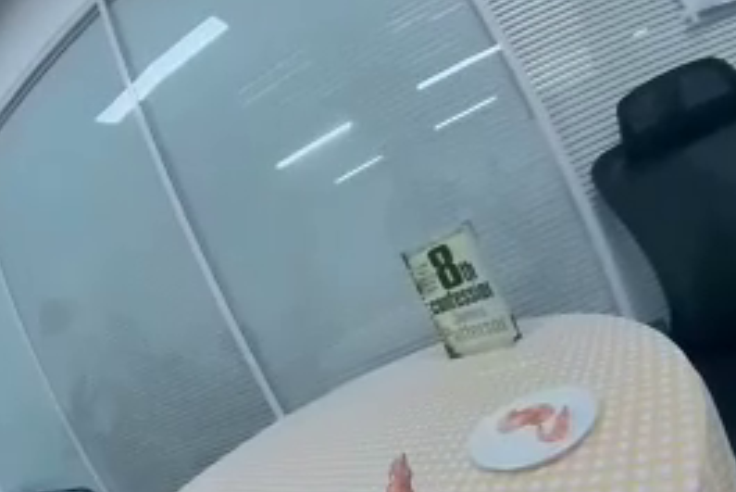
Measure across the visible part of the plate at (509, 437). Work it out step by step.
Real size ≈ 14.7 cm
Opposite edges: (471, 450), (595, 408)
Size in pixels = √((595 - 471)² + (450 - 408)²) = 131 px
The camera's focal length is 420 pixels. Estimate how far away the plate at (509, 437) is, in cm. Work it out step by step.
Depth = focal length × real size / size in pixels = 420 × 14.7 / 131 = 47.1 cm
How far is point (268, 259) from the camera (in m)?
1.226
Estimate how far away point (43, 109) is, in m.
1.299
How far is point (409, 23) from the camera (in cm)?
103.5
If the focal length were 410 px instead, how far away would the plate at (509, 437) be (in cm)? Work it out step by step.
Depth = focal length × real size / size in pixels = 410 × 14.7 / 131 = 46.0 cm
